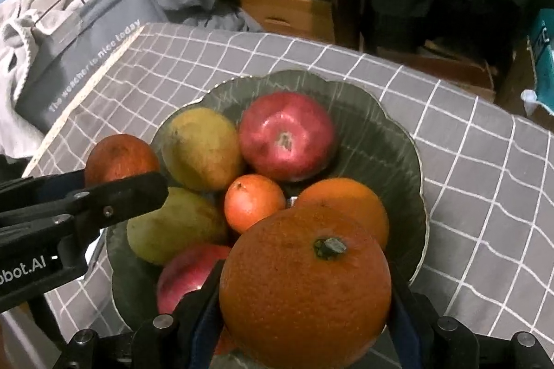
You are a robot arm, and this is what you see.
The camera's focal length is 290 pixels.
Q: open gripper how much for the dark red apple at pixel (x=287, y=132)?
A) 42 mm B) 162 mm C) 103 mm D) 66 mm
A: D) 66 mm
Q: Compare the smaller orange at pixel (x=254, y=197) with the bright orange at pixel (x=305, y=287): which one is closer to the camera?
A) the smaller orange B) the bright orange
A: B) the bright orange
